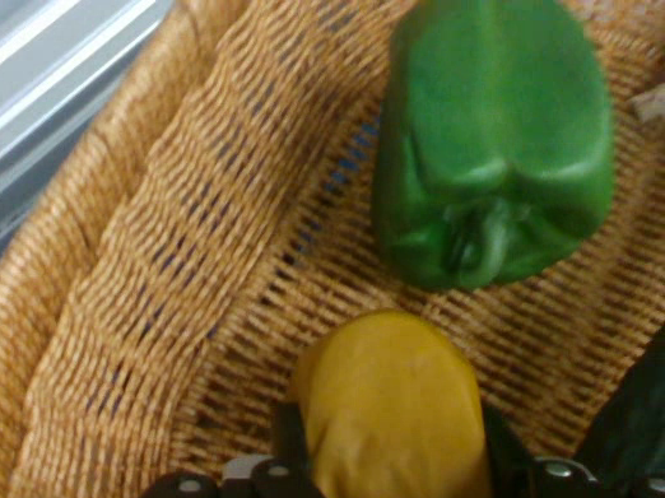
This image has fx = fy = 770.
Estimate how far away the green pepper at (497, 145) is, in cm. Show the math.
Real size: about 6.6 cm
Endpoints: (378, 145), (613, 145)
Size in pixels = 613 - 378 = 235 px
Depth = focal length * real size / size in pixels = 770 * 6.6 / 235 = 21.6 cm
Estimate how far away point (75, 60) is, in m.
0.341
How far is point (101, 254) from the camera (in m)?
0.224
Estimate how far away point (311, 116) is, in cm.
28.4
